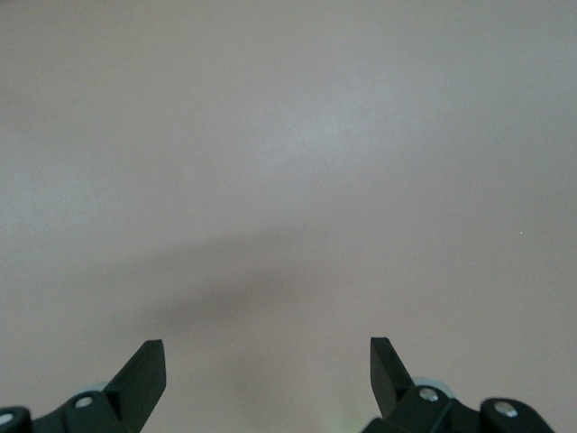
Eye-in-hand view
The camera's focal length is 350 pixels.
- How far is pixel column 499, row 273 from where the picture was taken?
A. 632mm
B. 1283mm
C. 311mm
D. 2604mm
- A
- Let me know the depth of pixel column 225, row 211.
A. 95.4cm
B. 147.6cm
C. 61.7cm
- C
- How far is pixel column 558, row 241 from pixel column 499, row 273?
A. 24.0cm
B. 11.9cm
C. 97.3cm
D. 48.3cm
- B
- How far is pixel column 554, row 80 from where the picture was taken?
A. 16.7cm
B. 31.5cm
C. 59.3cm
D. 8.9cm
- C
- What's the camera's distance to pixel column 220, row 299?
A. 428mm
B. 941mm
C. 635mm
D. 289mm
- C
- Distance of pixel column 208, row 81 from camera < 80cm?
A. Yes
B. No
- A
